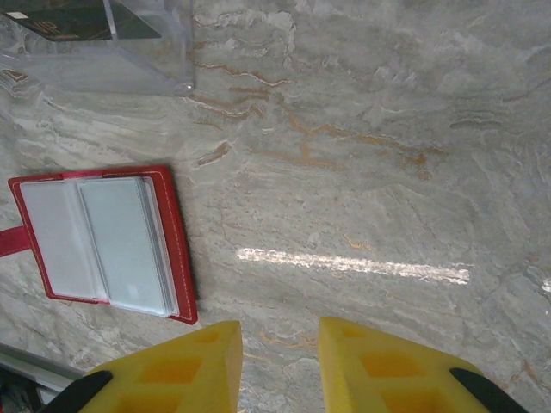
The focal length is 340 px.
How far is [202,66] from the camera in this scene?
171 mm

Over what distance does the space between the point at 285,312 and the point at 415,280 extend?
0.249 ft

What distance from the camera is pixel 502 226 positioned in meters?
0.136

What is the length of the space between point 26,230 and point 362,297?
0.263 metres

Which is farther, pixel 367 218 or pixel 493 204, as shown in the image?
pixel 367 218

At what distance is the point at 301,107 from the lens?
15.6 centimetres

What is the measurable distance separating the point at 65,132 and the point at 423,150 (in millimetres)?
225

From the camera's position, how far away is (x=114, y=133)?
21.0 cm

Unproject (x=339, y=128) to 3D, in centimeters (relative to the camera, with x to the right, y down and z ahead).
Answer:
(2.8, -3.5, 15.2)

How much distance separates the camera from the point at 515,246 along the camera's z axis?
13.6cm

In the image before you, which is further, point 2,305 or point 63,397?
point 2,305

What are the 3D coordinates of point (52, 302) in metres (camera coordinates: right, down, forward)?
(-0.203, 0.087, 0.302)

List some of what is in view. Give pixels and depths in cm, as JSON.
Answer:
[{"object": "silver-grey card", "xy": [125, 243], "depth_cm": 22.2}]

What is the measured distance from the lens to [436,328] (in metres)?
0.160

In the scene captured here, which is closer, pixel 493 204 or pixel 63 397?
pixel 63 397

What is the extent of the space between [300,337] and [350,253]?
65 mm

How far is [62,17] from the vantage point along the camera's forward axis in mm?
164

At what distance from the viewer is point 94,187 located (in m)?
0.219
